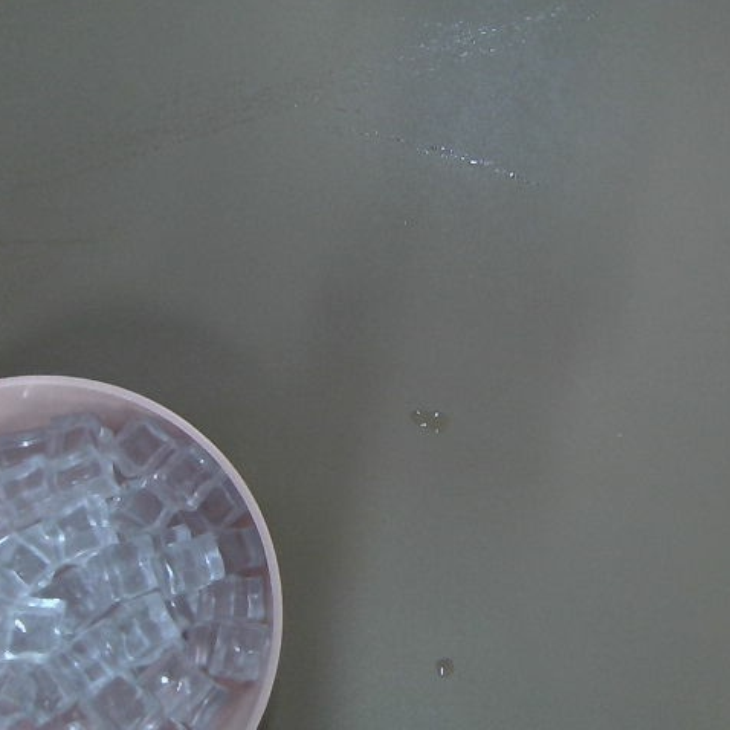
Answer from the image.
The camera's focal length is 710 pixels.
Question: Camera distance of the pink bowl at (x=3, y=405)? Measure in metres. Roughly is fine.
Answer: approximately 0.31 m

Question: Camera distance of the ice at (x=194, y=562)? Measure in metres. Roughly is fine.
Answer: approximately 0.33 m

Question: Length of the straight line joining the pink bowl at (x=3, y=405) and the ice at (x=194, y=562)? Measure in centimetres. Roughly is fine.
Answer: approximately 11 cm

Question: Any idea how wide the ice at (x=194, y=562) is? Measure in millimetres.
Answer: approximately 26 mm

